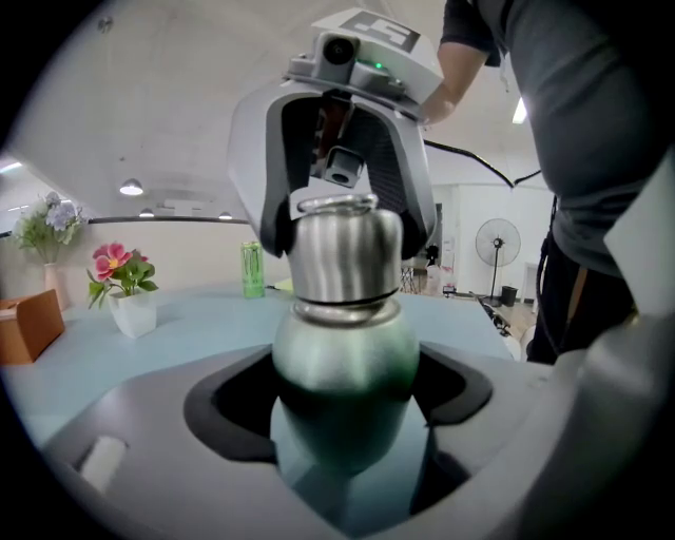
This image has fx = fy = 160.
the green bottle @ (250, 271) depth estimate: 0.380 m
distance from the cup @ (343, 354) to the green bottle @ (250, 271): 0.389 m
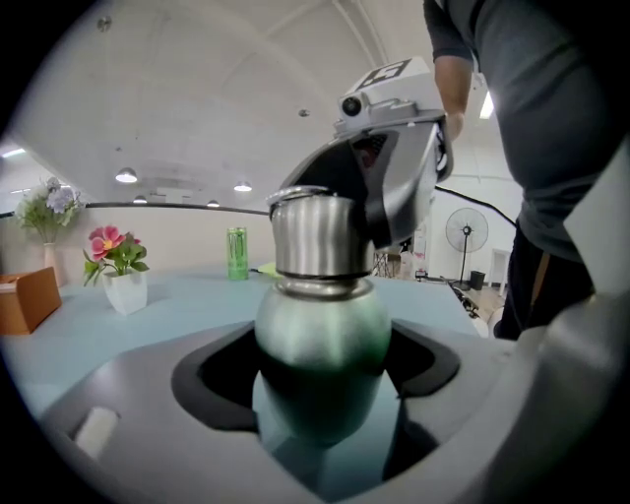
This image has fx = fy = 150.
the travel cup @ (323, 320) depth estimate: 0.066 m
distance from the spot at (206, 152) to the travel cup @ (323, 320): 5.367 m
